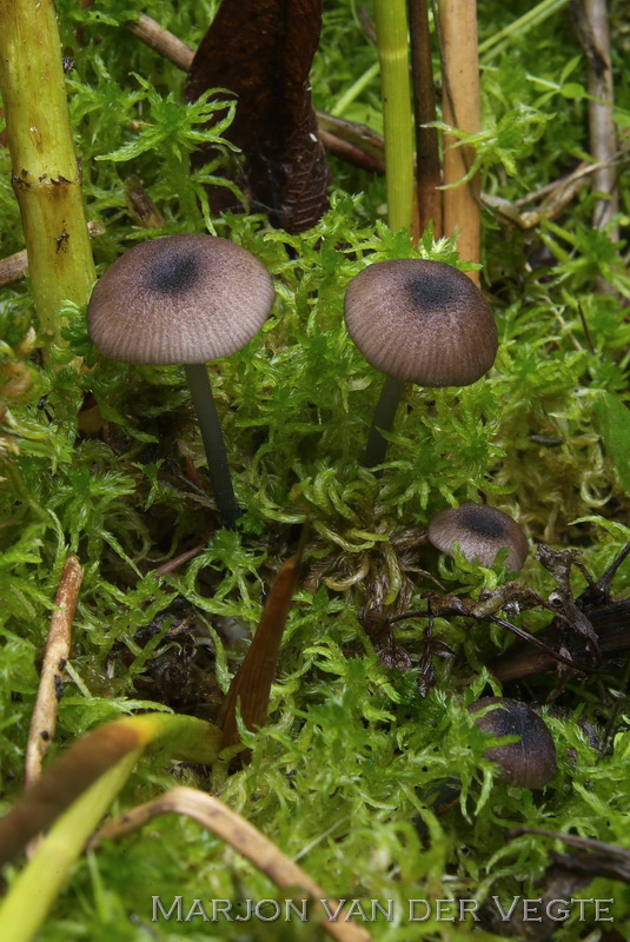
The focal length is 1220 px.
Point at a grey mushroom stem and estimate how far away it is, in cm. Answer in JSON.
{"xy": [212, 443], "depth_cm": 17.0}
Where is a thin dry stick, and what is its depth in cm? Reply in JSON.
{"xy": [53, 669], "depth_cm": 15.0}
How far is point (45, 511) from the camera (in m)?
0.164
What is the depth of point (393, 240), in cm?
18.1
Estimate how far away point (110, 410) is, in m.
0.173
